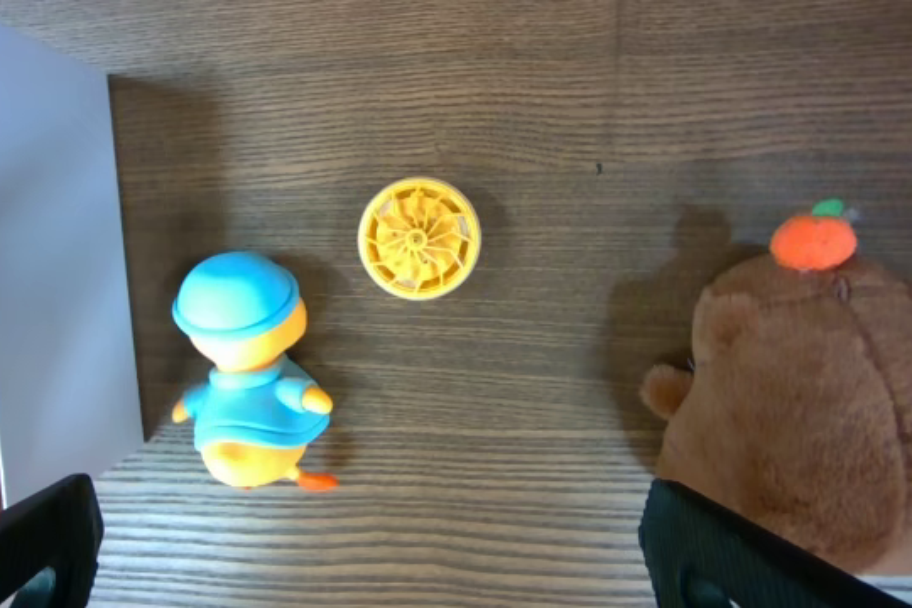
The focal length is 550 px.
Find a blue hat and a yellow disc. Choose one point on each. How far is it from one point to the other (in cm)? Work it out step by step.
Blue hat: at (235, 301), depth ≈ 22.2 cm
Yellow disc: at (419, 230), depth ≈ 22.8 cm
Gap in the image plane ≈ 8.0 cm
Depth gap = 22.8 - 22.2 = 0.6 cm
Distance = sqrt(gap in the image plane^2 + depth gap^2) = sqrt(8.0^2 + 0.6^2) = 8.0 cm
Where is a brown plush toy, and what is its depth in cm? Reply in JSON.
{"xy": [791, 445], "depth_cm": 17.5}
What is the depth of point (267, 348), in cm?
23.3
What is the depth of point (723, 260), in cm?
23.7
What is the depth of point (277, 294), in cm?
22.9
